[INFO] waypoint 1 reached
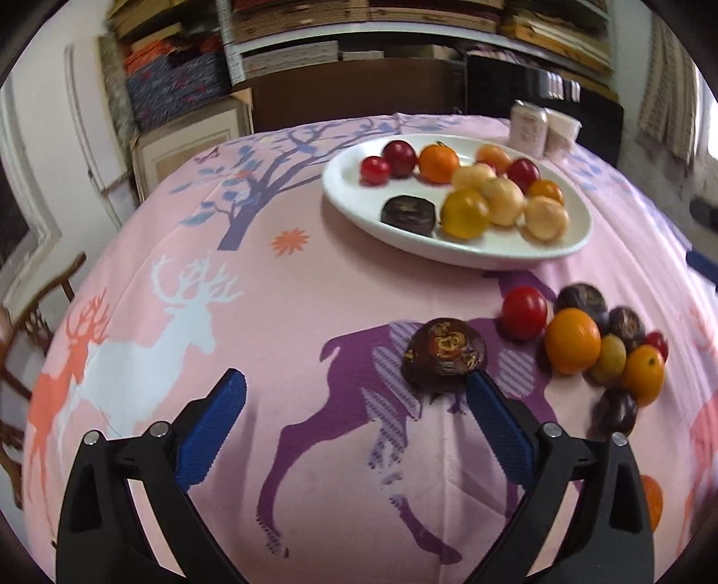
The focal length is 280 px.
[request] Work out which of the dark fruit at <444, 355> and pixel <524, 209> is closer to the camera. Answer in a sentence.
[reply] Of the dark fruit at <444, 355> and pixel <524, 209>, the shallower in depth is the dark fruit at <444, 355>.
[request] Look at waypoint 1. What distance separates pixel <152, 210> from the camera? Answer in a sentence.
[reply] The estimated depth of pixel <152, 210> from the camera is 30 cm.
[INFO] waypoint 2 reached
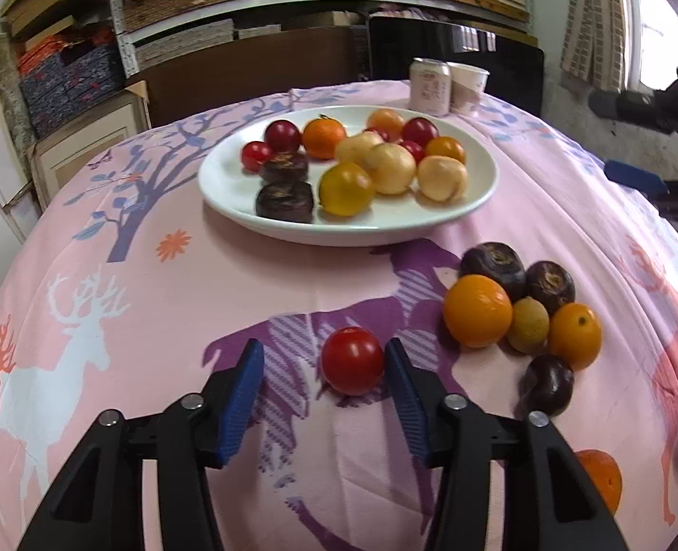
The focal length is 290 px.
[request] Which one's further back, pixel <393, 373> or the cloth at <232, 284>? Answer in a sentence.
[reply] For pixel <393, 373> versus the cloth at <232, 284>, the deeper object is the cloth at <232, 284>.
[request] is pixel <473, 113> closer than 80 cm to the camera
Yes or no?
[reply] yes
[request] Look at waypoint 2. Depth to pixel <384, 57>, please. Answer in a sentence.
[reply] Along the camera's viewing axis, pixel <384, 57> is 240 cm out.
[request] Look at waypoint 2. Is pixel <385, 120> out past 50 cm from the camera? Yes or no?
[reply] no
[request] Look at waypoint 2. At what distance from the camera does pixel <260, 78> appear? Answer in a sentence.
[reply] The estimated depth of pixel <260, 78> from the camera is 88 cm.
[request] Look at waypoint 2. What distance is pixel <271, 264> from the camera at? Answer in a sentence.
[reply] Pixel <271, 264> lies at roughly 19 cm from the camera.
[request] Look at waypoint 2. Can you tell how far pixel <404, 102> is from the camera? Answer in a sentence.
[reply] The estimated depth of pixel <404, 102> from the camera is 43 cm.
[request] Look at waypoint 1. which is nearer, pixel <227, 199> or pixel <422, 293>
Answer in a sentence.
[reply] Weighing pixel <227, 199> against pixel <422, 293> for camera distance, the nearer is pixel <422, 293>.
